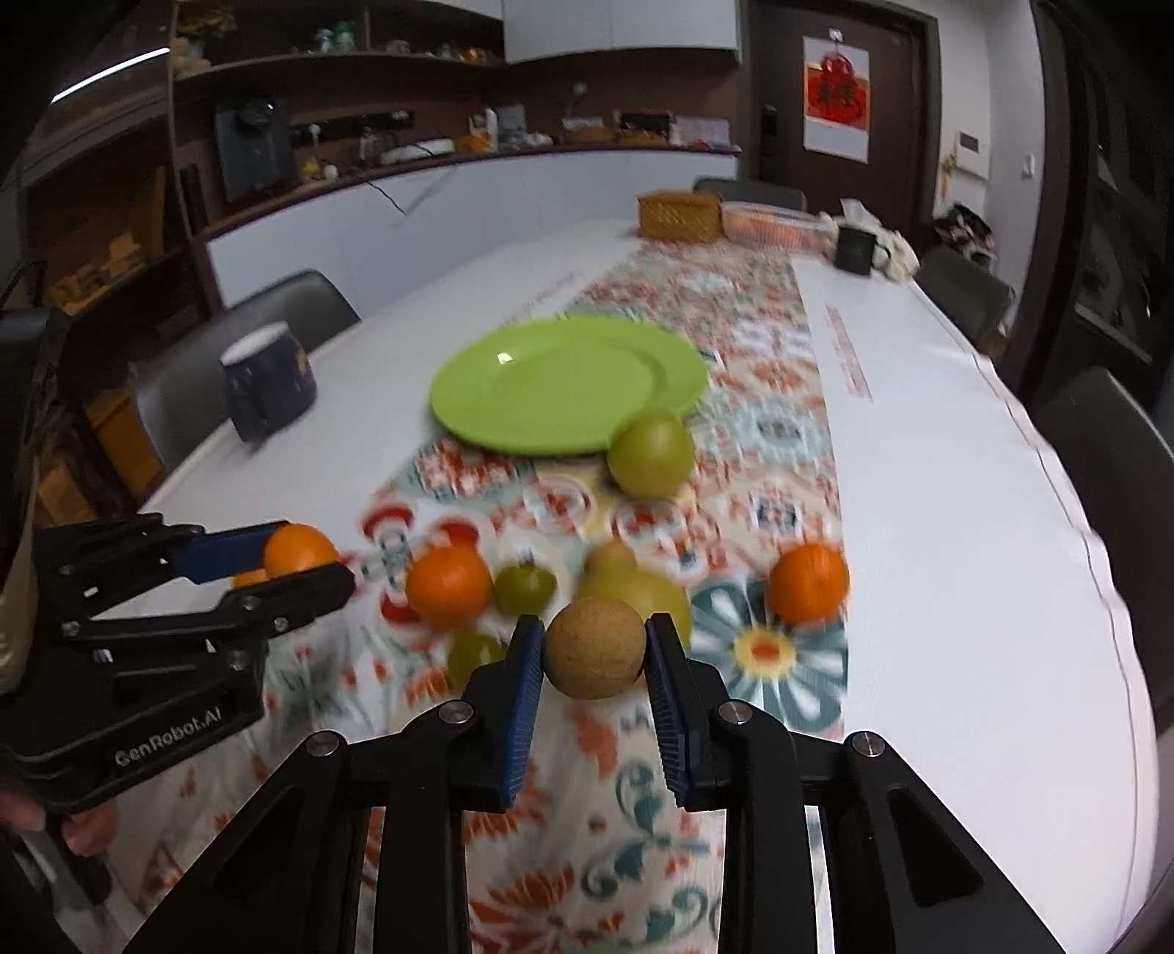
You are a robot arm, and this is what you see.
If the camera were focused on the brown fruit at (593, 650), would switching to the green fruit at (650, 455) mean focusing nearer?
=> No
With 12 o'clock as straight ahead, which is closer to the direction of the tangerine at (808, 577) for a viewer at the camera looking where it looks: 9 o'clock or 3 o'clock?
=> 3 o'clock
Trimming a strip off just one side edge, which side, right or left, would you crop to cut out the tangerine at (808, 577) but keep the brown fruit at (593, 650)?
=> Right
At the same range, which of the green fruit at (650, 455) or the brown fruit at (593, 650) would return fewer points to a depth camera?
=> The brown fruit
